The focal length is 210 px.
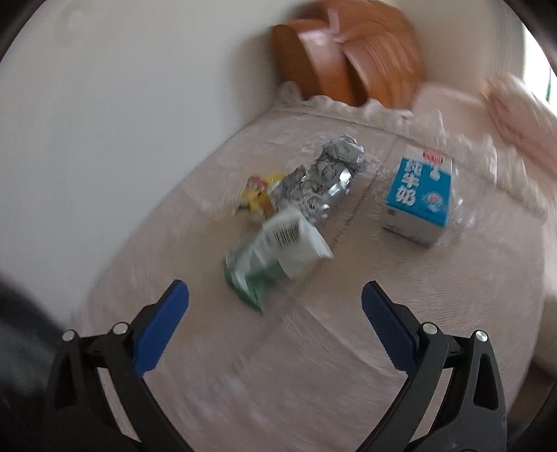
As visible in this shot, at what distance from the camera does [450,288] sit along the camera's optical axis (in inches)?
5.80

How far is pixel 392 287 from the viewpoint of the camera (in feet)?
0.559

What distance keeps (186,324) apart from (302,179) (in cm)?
20.5

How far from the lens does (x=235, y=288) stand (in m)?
0.177

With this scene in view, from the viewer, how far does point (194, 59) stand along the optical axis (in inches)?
10.69

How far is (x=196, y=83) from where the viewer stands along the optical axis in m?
0.301

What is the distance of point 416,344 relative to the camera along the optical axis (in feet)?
0.189

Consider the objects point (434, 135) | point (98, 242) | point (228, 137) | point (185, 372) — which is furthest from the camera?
point (228, 137)

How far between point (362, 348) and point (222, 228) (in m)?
0.209

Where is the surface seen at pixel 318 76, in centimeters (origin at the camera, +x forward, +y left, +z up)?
(35.0, -9.0, 30.5)

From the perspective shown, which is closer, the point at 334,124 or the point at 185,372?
the point at 185,372

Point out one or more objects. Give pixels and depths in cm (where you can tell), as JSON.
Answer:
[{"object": "green-and-white wrapper", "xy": [275, 256], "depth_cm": 17.8}, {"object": "lace cloth", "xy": [313, 365]}]

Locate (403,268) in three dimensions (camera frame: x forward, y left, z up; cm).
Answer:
(17.6, -12.4, -4.0)

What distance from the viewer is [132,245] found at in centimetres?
30.8

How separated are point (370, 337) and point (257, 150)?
31.7 centimetres

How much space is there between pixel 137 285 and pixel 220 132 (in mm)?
314

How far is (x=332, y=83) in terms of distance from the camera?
0.382 m

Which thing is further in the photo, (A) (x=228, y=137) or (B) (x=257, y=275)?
(A) (x=228, y=137)
